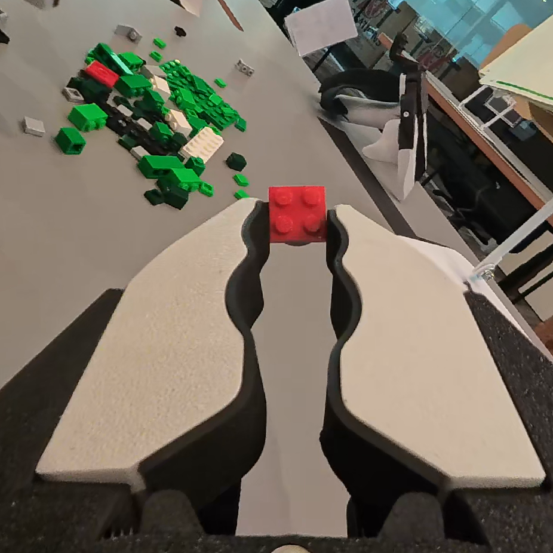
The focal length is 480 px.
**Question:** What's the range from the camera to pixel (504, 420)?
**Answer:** 0.070 meters.

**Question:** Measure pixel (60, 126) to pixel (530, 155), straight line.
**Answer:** That's roughly 2.781 meters.

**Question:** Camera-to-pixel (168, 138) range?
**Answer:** The depth is 0.278 meters.

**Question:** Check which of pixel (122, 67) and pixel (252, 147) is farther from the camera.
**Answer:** That would be pixel (252, 147).

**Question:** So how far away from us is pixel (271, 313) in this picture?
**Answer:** The camera is 0.244 meters from pixel (271, 313).

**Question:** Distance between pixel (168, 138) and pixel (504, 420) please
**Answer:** Somewhere around 0.251 meters.

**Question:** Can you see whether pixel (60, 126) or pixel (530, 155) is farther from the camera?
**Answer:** Pixel (530, 155) is the farther one.

